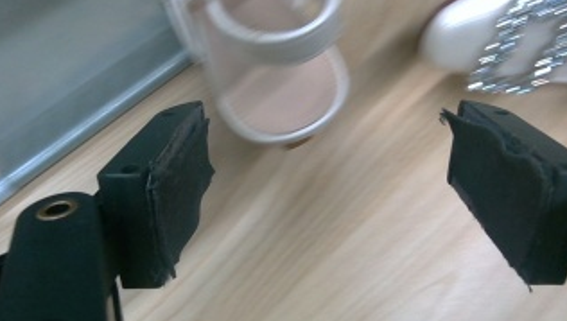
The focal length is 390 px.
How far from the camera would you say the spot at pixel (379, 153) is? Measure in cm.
approximately 21.3 centimeters

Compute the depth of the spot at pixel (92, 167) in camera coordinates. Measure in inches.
approximately 8.5 inches

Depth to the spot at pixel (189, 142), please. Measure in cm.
approximately 9.3 centimeters

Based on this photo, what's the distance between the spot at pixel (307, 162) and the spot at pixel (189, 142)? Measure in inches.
approximately 4.9 inches

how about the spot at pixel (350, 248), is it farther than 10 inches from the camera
no

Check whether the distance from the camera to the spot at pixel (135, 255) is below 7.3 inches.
yes

